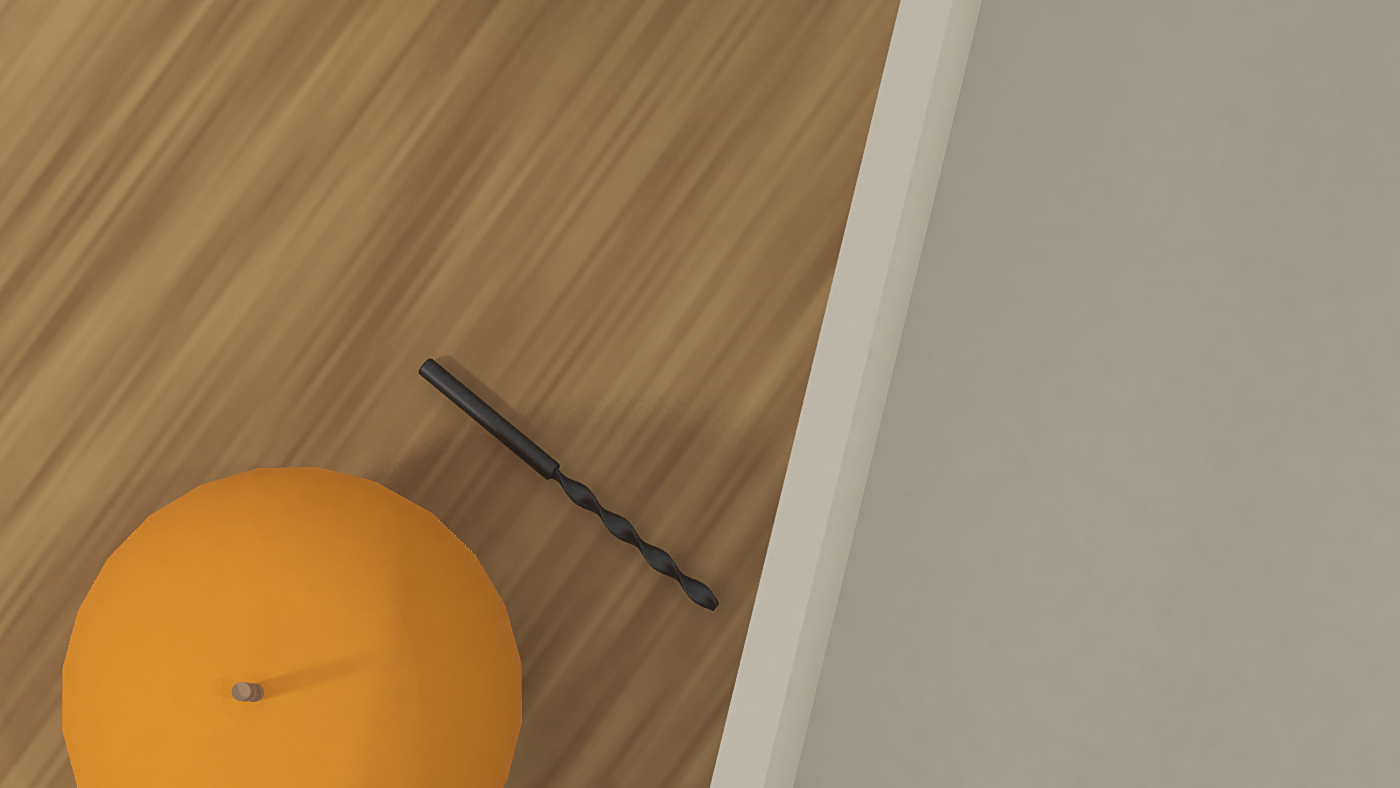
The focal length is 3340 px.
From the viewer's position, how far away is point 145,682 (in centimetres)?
45.3

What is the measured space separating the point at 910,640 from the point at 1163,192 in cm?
7.8

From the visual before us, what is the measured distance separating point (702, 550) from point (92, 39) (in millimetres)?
125

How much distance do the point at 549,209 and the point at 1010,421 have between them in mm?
78

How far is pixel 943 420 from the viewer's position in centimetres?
50.7

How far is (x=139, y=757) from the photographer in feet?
1.490

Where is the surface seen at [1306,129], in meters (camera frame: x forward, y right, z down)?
(0.508, 0.092, -0.040)

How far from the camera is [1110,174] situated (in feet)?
1.671

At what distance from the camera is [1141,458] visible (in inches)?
19.86

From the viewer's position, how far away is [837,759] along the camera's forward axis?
0.502 metres

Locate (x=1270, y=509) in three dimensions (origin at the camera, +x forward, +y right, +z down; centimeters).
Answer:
(50.3, 8.6, 1.7)

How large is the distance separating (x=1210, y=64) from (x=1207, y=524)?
0.070 m

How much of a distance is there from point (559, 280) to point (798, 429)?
179 mm

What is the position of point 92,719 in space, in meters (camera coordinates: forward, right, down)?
(0.459, -0.083, 0.045)

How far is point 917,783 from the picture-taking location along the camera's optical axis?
501 mm

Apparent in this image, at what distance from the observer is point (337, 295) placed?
516mm

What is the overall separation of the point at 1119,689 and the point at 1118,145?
83mm

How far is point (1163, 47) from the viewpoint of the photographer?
1.676 feet
